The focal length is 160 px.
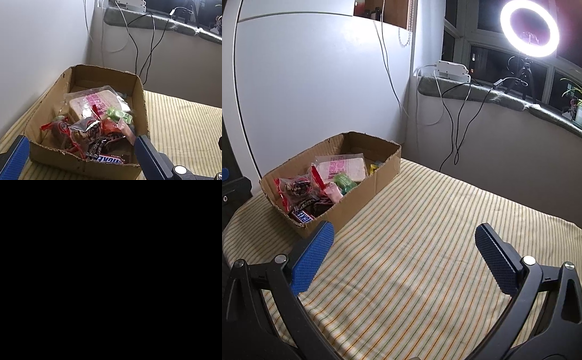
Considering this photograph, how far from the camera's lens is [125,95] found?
40.4 centimetres

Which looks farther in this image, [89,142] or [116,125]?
[116,125]

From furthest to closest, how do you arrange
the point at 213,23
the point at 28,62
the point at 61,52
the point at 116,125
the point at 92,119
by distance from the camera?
the point at 213,23
the point at 61,52
the point at 28,62
the point at 116,125
the point at 92,119

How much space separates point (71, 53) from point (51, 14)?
0.648 feet

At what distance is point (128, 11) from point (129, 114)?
512 millimetres

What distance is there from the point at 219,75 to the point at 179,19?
34.1 cm

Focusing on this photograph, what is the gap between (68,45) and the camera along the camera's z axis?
19.08 inches

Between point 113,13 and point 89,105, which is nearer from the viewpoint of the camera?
point 89,105

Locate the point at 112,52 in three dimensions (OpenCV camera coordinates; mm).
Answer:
(9, -173, 744)

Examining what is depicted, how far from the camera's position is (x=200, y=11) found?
1.18 m

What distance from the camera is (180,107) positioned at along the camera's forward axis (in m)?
0.42

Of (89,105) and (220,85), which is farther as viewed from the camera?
(220,85)

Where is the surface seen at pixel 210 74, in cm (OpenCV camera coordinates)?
(49.1, -7.7, 69.5)

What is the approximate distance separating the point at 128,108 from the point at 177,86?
1.749ft

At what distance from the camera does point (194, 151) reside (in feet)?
0.94

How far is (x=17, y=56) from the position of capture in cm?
25.3

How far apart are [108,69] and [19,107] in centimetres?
22.1

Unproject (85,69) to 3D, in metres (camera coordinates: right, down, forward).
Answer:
(-0.061, -0.050, 0.399)

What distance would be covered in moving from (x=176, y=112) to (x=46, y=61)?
1.142 ft

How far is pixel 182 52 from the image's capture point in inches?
26.68

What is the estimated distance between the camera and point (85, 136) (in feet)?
0.67

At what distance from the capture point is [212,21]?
1182 mm

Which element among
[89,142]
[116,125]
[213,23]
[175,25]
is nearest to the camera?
[89,142]
